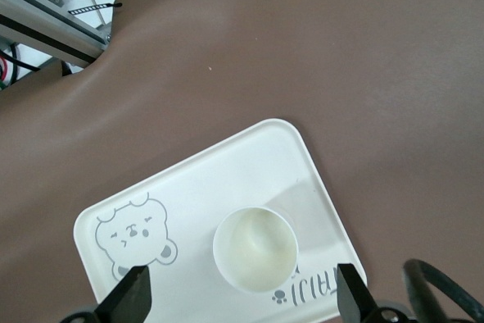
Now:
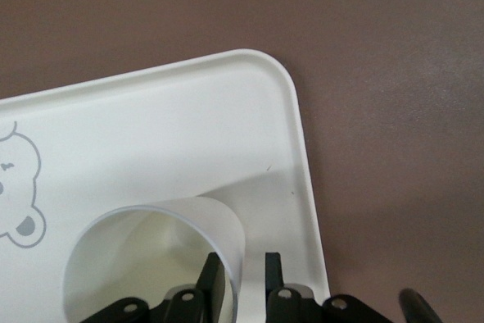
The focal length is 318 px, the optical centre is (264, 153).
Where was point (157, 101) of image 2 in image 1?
[225, 159]
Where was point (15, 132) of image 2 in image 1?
[148, 198]
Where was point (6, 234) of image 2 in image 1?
[156, 259]
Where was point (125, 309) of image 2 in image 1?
on the gripper
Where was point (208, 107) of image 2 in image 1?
[254, 155]
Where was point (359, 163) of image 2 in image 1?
[347, 164]
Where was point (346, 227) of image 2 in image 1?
[350, 202]
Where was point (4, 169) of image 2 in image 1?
[146, 221]
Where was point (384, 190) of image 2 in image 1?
[366, 175]
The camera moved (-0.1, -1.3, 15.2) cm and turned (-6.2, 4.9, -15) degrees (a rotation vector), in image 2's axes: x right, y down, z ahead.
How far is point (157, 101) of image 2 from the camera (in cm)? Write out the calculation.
In image 1: (225, 159)
Lens distortion: small
Corrected for the turn = (225, 159) rotated by (6.2, -4.9, 15) degrees = (201, 111)
Shift in x = 201 - 157 = 44 px
Pixels from centre = 201 - 264 = -63 px
Depth = (focal length * move right - pixels from centre * move ahead) / shift = (318 * (-0.1) - (-63) * 15.2) / 44 = (-31.8 - (-957.6)) / 44 = 925.8 / 44 = 21.0 cm
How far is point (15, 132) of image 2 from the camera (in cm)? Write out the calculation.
In image 1: (148, 198)
Lens distortion: small
Corrected for the turn = (148, 198) rotated by (6.2, -4.9, 15) degrees = (113, 129)
Shift in x = 113 - 15 = 98 px
Pixels from centre = 113 - 264 = -151 px
Depth = (focal length * move right - pixels from centre * move ahead) / shift = (318 * (-0.1) - (-151) * 15.2) / 98 = (-31.8 - (-2295.2)) / 98 = 2263.4 / 98 = 23.1 cm
